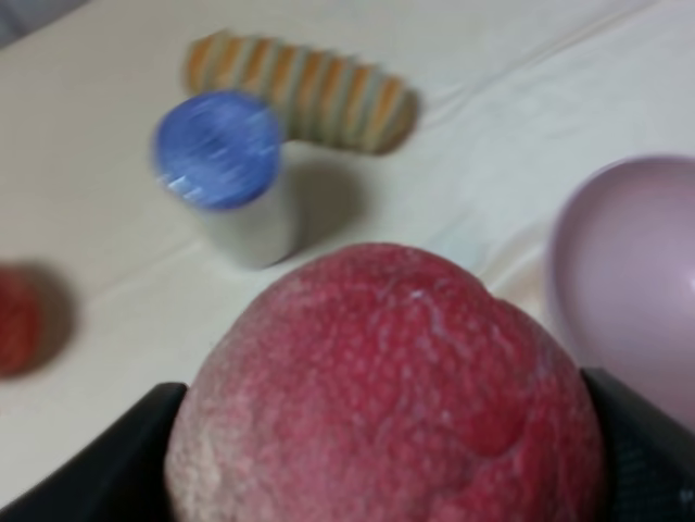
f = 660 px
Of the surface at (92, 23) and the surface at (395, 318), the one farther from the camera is the surface at (92, 23).
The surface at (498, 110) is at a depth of 45.3 cm.
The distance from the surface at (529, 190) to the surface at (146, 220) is 25.2 cm.
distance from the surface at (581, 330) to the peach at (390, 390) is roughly 34.3 cm
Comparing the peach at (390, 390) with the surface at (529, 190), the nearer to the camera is the peach at (390, 390).
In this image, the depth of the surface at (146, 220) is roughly 43.2 cm.
